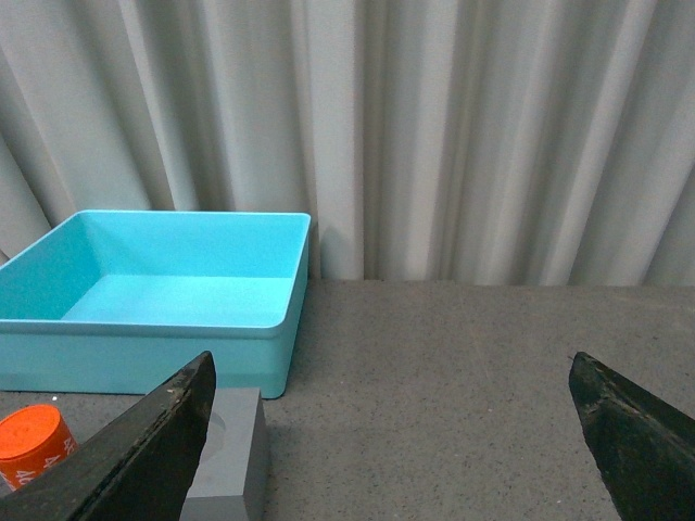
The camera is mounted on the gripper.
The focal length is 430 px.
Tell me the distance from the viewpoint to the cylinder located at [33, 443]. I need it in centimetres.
29.3 cm, roughly.
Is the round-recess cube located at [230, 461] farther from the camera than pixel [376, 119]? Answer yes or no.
No
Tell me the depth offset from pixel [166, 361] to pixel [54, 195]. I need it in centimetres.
That's about 18.9 cm.
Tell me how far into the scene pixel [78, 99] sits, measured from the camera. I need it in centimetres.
Its depth is about 50.2 cm.
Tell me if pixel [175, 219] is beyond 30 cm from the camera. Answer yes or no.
Yes
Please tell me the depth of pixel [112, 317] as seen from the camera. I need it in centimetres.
Close to 54.4 cm.
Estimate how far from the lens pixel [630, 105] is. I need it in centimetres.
Approximately 52.4 cm.
